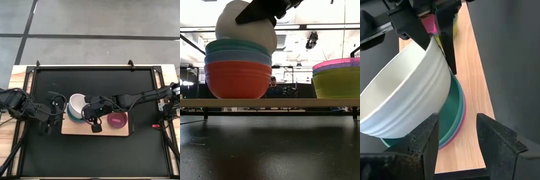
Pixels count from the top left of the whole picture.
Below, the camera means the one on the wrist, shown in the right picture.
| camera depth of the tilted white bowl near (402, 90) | 146 mm. |
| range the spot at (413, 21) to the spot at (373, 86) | 138 mm. |
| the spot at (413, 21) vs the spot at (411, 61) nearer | The spot at (413, 21). |
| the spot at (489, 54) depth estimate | 420 mm. |
